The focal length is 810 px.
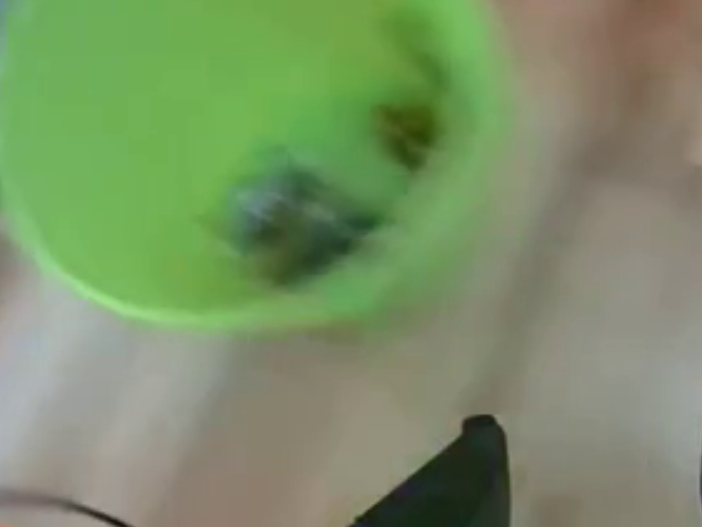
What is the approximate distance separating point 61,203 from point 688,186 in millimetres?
224

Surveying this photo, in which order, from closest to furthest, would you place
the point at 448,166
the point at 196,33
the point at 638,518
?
the point at 448,166, the point at 638,518, the point at 196,33

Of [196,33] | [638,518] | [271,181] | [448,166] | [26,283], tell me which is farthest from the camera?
[26,283]

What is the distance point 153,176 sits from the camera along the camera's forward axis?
1.056 feet

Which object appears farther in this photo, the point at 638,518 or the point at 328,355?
the point at 328,355

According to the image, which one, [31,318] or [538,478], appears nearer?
[538,478]

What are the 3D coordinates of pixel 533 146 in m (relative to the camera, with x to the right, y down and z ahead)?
(0.076, -0.049, 0.333)

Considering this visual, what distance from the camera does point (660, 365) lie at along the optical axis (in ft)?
0.97

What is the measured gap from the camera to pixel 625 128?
323 mm

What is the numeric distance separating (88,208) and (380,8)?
0.12 m

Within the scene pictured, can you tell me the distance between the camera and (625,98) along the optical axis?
326 mm

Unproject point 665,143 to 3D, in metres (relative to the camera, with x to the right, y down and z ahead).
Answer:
(0.128, -0.050, 0.317)

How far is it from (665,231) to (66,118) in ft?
0.71

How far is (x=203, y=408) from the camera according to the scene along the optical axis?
347 millimetres

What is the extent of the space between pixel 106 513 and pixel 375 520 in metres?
0.30

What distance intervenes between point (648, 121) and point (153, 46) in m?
0.19

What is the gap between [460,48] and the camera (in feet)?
0.76

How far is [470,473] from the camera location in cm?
8.5

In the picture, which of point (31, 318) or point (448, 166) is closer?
point (448, 166)

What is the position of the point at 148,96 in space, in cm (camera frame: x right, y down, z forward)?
(-6.9, -5.9, 31.5)

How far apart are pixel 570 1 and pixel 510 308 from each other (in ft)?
0.45

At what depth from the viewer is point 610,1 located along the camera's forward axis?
338 millimetres

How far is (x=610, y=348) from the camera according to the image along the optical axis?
0.30 m
